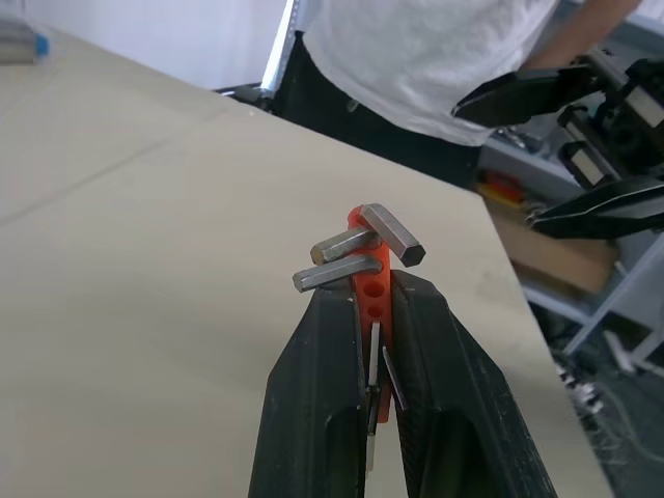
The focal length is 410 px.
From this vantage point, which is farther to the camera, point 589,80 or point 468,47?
point 468,47

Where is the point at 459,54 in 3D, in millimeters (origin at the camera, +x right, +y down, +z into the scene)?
(201, -316, 650)

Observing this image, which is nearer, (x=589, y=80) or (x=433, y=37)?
(x=589, y=80)

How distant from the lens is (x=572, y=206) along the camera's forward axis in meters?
0.150

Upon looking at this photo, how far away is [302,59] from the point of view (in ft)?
2.613

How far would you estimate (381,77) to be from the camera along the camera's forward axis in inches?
27.05

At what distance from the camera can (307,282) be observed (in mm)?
84

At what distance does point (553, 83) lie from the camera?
20.6 cm

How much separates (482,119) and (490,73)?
0.526 m

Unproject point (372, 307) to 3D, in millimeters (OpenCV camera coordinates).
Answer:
(8, 12, 88)

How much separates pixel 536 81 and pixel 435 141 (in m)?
0.546

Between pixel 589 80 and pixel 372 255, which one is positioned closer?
pixel 372 255

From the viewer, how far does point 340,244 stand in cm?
8.9

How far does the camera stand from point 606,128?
193mm

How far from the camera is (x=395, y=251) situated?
8.1cm

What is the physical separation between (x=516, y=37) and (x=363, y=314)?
72.3 centimetres

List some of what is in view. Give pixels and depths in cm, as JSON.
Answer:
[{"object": "holder", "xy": [371, 272], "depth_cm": 8.8}, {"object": "white shirt", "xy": [436, 52], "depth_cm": 65.2}]

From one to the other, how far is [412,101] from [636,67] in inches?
20.52
